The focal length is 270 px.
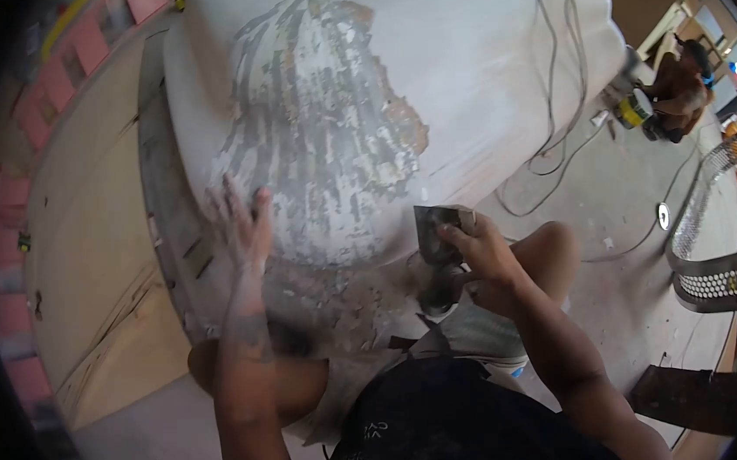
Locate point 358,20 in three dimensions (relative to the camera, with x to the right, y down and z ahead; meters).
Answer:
(-0.021, -0.294, 0.292)

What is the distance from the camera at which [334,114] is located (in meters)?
0.371

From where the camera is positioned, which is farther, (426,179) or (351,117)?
(426,179)

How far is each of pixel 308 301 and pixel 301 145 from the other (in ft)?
1.702

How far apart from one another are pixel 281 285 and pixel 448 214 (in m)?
0.587

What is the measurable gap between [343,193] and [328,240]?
0.082m

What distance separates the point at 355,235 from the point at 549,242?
1.077 feet

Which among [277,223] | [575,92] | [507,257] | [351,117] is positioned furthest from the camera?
[575,92]

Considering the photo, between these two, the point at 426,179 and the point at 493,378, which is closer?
the point at 493,378

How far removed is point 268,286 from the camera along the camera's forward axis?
776 mm

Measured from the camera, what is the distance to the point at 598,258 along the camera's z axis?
737 millimetres

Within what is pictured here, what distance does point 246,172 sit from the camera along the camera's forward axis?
0.429 m

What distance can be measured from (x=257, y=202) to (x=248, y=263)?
9.8 centimetres

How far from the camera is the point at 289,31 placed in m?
0.285

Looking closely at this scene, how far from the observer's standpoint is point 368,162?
41.5 centimetres

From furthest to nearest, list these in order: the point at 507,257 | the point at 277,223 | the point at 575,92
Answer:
the point at 575,92
the point at 277,223
the point at 507,257

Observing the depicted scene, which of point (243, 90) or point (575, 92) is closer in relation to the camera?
point (243, 90)

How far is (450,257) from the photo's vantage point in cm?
39.1

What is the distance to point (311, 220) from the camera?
0.424m

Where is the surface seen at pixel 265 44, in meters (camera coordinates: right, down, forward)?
(-0.153, -0.259, 0.292)

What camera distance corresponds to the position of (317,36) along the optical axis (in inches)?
11.40

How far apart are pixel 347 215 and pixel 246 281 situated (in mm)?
187

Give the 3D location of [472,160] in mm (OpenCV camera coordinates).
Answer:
(191, -129, 458)
